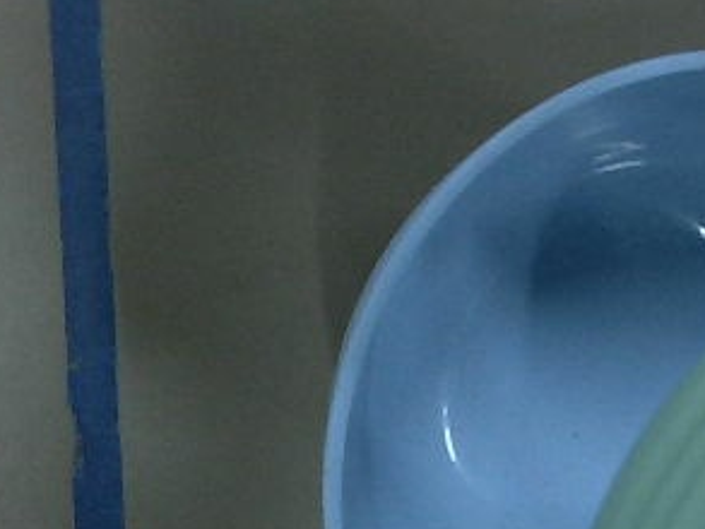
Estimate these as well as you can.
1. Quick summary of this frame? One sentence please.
A shiny blue bowl sits on a grey-brown surface with a strip of blue tape to its left, and part of a ridged green object shows at the lower right.
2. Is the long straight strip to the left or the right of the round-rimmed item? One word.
Left
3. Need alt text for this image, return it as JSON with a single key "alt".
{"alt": "Close view of part of a glossy blue bowl on a dull grey surface, with a blue strip at left and a pale green ridged object at the lower right corner"}
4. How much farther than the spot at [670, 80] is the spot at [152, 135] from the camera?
5cm.
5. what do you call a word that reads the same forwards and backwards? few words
A palindrome
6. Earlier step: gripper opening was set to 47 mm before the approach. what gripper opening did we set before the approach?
47 mm
